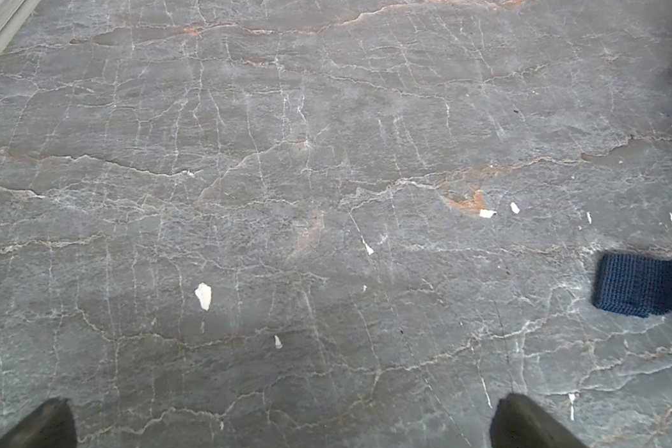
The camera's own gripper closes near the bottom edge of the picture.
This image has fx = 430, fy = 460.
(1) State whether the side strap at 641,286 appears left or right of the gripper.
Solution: Right, as far as I can tell.
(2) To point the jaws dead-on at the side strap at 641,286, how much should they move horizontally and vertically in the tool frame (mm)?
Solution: Go 142mm to the right and 21mm down.
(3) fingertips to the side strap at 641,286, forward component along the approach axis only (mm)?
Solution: Roughly 71mm.
